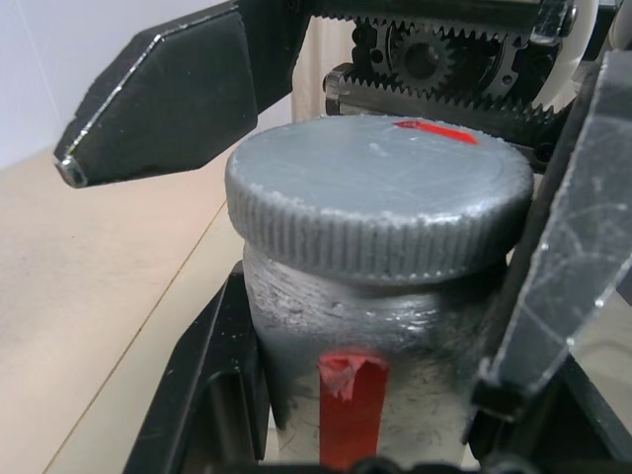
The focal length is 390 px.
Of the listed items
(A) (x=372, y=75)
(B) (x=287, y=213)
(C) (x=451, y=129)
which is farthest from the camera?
(A) (x=372, y=75)

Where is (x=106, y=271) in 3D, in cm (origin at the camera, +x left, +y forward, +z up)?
(20.0, 36.8, -3.1)

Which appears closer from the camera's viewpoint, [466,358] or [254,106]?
[466,358]

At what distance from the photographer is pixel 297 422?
7.0 cm

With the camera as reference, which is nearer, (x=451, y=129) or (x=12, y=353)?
(x=451, y=129)

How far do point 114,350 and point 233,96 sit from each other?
0.27 meters

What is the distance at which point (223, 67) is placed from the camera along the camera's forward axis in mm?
80

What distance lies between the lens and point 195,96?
0.246 feet

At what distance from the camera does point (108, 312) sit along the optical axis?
31.9cm

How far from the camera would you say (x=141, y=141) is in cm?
6.7

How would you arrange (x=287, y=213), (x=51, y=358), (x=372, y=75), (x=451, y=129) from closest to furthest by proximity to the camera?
(x=287, y=213)
(x=451, y=129)
(x=372, y=75)
(x=51, y=358)

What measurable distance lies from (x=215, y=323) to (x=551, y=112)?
8.2cm

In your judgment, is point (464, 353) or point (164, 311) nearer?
point (464, 353)

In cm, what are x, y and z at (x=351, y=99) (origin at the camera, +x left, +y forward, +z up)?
(-1.0, 11.0, 4.0)

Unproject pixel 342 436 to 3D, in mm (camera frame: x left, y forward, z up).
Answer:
(-4, 66, -34)

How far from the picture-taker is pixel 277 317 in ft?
0.20

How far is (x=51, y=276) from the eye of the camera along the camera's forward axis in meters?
0.36

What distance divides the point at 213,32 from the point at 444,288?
63 millimetres

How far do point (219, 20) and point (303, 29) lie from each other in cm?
3.0

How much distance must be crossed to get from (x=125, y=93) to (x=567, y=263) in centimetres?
6.9

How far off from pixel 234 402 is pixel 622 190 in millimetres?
61

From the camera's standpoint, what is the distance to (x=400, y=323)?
2.17 inches

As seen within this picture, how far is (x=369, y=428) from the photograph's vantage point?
0.211 feet
